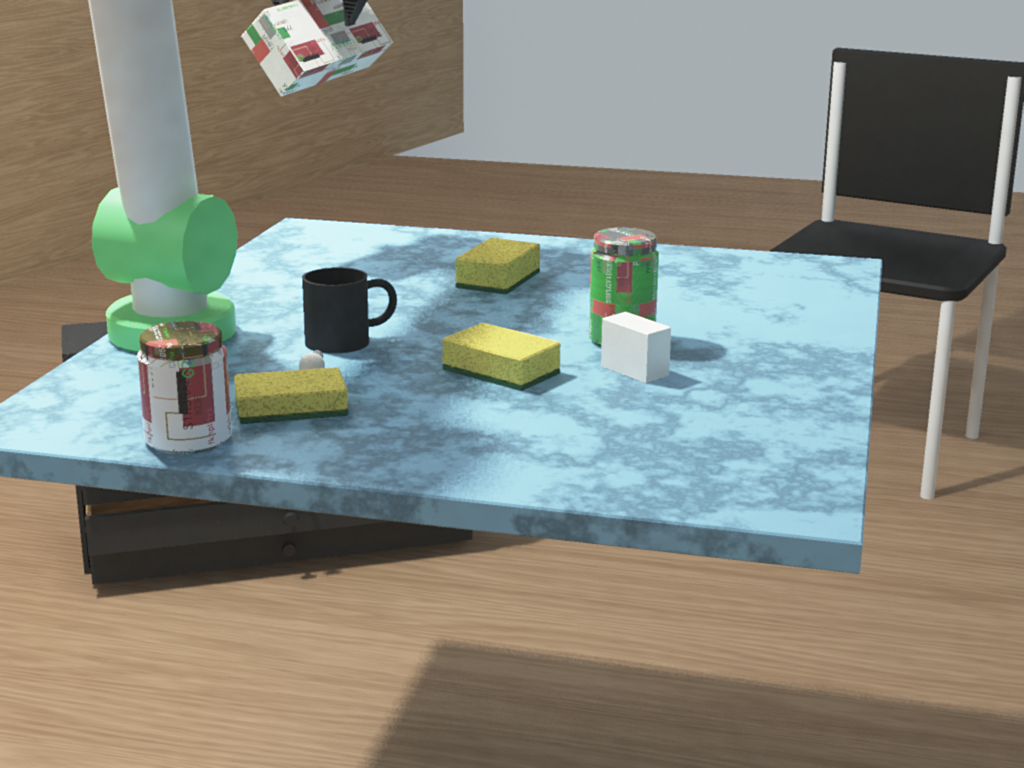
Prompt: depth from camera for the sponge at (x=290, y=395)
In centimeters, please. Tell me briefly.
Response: 152 cm.

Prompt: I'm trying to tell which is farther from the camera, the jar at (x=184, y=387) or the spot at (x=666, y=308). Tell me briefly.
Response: The spot at (x=666, y=308) is further away.

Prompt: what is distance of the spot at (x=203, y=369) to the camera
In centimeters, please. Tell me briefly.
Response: That's 142 cm.

